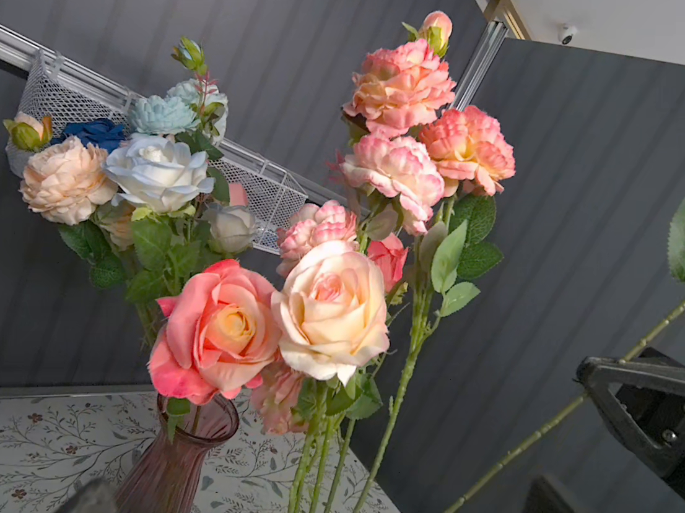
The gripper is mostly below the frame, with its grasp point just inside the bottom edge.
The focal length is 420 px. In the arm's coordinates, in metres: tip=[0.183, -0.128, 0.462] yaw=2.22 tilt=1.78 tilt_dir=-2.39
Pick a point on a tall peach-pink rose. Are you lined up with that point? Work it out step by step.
Tall peach-pink rose: at (403, 85)
Where the gripper would land if it went straight down: below the image
Gap right in the image ≈ 0.004 m
Gap up in the image ≈ 0.222 m
Image right, in the arm's axes = (cos(yaw), sin(yaw)) = (cos(2.22), sin(2.22)) = (-0.605, 0.797)
Image up, in the arm's axes = (-sin(yaw), cos(yaw)) = (-0.797, -0.605)
Move = gap right · image right + gap up · image up = 0.004 · (-0.605, 0.797) + 0.222 · (-0.797, -0.605) = (-0.179, -0.131) m
Goal = tip + move = (0.183, -0.128) + (-0.179, -0.131) = (0.004, -0.259) m
Length of the move = √((-0.179)² + (-0.131)²) = 0.222 m
Lined up (within 0.02 m)? 0.222 ≥ 0.02, so no
